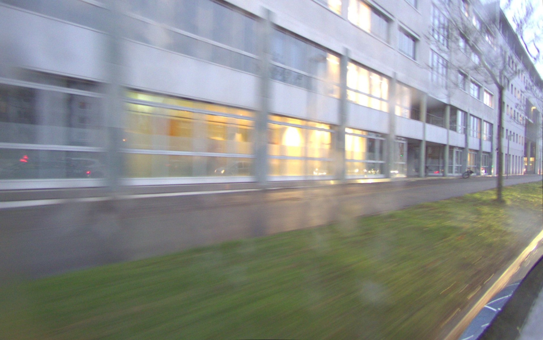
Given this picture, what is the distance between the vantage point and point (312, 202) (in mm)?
8056

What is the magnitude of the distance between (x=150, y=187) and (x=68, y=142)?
7.61 ft

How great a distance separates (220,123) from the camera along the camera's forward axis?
16.3 metres

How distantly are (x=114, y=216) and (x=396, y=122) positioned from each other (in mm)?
17204

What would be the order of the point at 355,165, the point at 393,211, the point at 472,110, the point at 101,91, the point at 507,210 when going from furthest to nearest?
the point at 472,110 → the point at 355,165 → the point at 507,210 → the point at 101,91 → the point at 393,211

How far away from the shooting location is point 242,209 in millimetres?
6820

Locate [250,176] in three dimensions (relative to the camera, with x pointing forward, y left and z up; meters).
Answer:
(11.20, 0.67, -0.38)

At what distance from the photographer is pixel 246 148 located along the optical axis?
11071mm

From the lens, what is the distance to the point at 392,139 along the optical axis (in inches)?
739

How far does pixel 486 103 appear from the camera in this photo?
105 feet

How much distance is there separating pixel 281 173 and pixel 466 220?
7114mm

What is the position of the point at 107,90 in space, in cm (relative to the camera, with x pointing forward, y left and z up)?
(762, 435, 199)

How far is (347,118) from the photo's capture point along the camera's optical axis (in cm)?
1473

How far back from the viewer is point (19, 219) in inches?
205

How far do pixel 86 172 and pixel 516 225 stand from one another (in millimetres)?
11059

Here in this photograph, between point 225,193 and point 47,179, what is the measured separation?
481 centimetres

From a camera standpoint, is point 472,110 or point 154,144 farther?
point 472,110

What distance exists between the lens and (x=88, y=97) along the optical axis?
788 centimetres

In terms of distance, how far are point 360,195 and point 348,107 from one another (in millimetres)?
6310

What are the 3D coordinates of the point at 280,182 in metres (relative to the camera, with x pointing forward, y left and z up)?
(11.85, -0.54, -0.63)

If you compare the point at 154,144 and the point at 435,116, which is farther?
the point at 435,116

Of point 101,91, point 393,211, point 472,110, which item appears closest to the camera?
point 393,211
